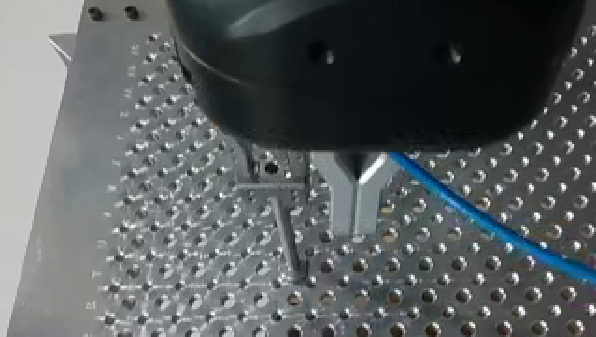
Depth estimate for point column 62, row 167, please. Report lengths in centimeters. About 39.5 centimeters from the camera.
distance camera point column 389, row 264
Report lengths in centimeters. Around 34.6 centimeters.
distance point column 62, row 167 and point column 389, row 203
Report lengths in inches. Roughly 8.8 inches.
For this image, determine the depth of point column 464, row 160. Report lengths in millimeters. That's 374 millimeters.
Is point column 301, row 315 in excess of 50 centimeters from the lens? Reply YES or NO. NO.
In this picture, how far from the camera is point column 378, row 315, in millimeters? About 331 millimeters from the camera.
